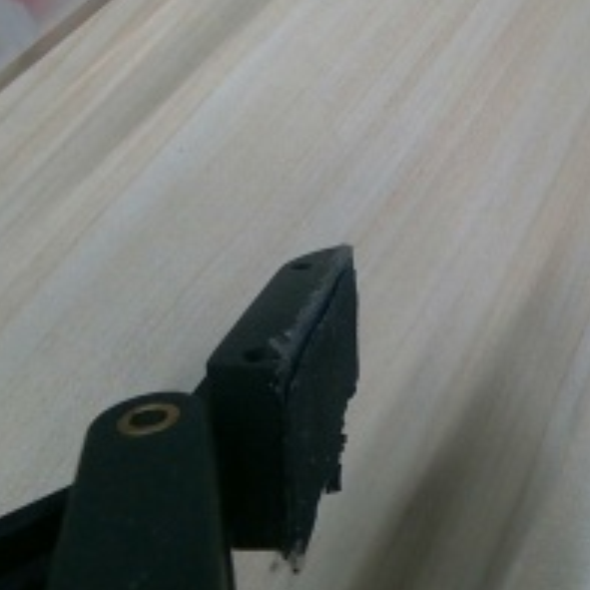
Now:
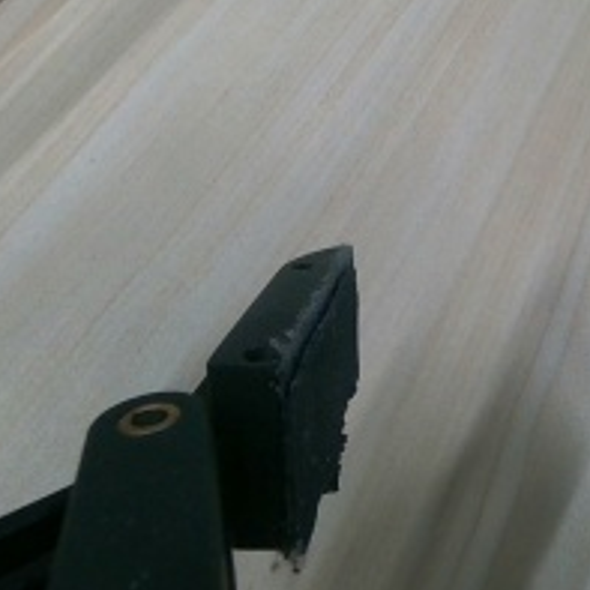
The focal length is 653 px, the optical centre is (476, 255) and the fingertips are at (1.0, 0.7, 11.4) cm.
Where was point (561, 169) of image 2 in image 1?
out of view
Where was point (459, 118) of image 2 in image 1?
[511, 124]
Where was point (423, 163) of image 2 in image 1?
[478, 164]
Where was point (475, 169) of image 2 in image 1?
[525, 172]
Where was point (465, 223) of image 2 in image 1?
[516, 220]
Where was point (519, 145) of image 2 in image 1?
[565, 151]
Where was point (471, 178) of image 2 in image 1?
[521, 180]
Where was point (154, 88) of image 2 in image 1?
[236, 87]
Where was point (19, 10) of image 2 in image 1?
[117, 15]
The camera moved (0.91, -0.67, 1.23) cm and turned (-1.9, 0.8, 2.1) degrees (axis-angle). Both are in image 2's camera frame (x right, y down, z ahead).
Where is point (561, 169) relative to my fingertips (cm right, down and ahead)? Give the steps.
In image 1: out of view, so can't triangulate
Depth ≈ 15.4 cm
Right of the camera = (x - centre x) * depth / focal length = (561 - 476) * 15.4 / 653 = 2.0 cm
Down from the camera = (y - centre y) * depth / focal length = (169 - 255) * 15.4 / 653 = -2.0 cm
Offset = (right, down, depth) - fingertips = (2.0, -2.0, 15.4) - (1.0, 0.7, 11.4) = (1.0, -2.7, 4.0) cm
Between the fingers? no
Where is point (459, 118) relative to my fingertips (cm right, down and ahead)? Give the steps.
In image 1: (511, 124)
Lens distortion: small
Without the rotation = (511, 124) rotated by (1.9, -0.8, -2.1) degrees = (497, 100)
Shift in x = 497 - 459 = 38 px
Pixels from centre = 497 - 476 = 21 px
Depth = (focal length * move right - pixels from centre * move ahead) / shift = (653 * 0.91 - 21 * 1.23) / 38 = (594.23 - 25.83) / 38 = 568.4 / 38 = 15.0 cm
Right of the camera = (x - centre x) * depth / focal length = (459 - 476) * 15.0 / 653 = -0.4 cm
Down from the camera = (y - centre y) * depth / focal length = (118 - 255) * 15.0 / 653 = -3.1 cm
Offset = (right, down, depth) - fingertips = (-0.4, -3.1, 15.0) - (1.0, 0.7, 11.4) = (-1.4, -3.8, 3.6) cm
Between the fingers? no
